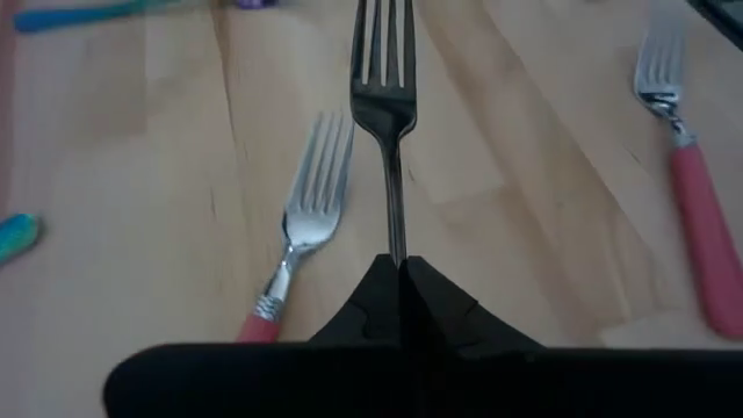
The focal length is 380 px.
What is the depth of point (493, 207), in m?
0.189
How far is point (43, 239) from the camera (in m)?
0.176
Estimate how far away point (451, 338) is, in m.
0.063
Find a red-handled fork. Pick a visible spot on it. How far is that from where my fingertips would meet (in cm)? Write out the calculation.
Where the fingertips would meet: at (408, 278), depth ≈ 11.0 cm
Red-handled fork: at (304, 221), depth ≈ 18.1 cm
Forward = object depth - fingertip depth = 18.1 - 11.0 = 7.1 cm
Right of the fingertips ≈ -4.3 cm
Down from the fingertips ≈ -1.5 cm
Distance = √(forward² + right² + down²) = √(7.1² + (-4.3)² + (-1.5)²) = 8.4 cm
